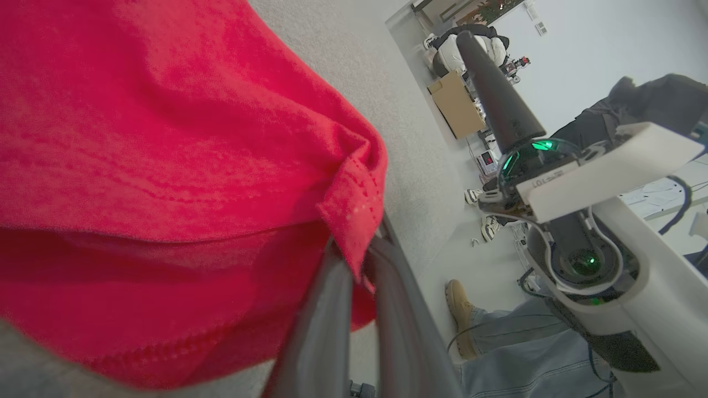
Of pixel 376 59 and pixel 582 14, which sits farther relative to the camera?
pixel 582 14

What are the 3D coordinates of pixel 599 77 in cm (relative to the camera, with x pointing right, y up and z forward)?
(305.8, 144.0, 325.8)

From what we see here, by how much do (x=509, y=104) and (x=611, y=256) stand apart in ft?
0.339

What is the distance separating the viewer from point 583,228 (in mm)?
151

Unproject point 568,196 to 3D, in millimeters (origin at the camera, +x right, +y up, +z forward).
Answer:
(109, -2, 136)

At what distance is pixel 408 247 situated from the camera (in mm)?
254

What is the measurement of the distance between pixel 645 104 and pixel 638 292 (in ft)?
0.356

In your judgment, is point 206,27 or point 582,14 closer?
point 206,27

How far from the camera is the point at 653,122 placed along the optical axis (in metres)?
0.148

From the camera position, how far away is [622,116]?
0.159 metres

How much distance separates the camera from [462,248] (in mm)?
1524

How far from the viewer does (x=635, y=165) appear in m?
0.120

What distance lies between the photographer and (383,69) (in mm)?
348

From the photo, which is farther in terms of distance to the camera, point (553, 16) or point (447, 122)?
point (553, 16)

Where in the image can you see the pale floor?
(456, 260)

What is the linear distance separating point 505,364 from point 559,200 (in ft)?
2.646

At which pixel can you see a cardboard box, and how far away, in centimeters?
(456,105), 256.3 centimeters

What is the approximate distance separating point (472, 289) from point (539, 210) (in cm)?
142.8

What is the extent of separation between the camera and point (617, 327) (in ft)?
0.492
